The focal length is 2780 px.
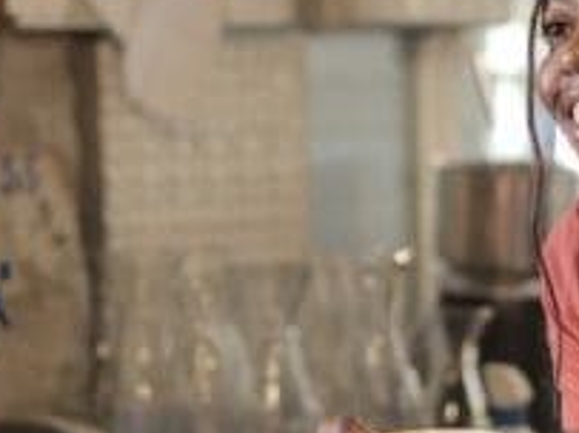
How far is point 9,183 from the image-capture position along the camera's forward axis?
164 inches

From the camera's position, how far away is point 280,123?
179 inches

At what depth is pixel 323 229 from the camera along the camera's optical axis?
4714 mm

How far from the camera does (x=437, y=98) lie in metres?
4.92

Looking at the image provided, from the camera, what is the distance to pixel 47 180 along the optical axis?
420 centimetres

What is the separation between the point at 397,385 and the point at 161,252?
17.9 inches

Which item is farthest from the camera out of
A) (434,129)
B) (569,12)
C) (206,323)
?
(434,129)

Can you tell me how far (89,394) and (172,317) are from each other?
1.04ft

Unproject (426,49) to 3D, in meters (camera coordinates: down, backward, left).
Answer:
(-0.29, -4.88, -0.24)

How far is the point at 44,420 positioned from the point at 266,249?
638mm

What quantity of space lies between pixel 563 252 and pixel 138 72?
164 centimetres

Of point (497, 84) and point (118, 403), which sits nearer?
point (118, 403)

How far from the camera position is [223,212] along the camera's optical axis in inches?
176

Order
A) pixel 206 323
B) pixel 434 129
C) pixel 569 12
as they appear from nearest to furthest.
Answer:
pixel 569 12
pixel 206 323
pixel 434 129

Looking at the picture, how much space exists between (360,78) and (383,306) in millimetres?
755

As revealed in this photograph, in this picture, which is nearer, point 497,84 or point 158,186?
point 158,186

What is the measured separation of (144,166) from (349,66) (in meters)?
0.56

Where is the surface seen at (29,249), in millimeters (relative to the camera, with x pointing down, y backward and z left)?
(49, -4166, 389)

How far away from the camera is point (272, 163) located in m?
4.55

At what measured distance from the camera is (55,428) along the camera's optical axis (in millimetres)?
3974

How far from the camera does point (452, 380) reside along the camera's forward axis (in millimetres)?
4267

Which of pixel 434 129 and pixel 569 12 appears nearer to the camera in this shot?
pixel 569 12

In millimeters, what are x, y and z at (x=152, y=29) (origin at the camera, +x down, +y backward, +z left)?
(-290, -4309, 213)
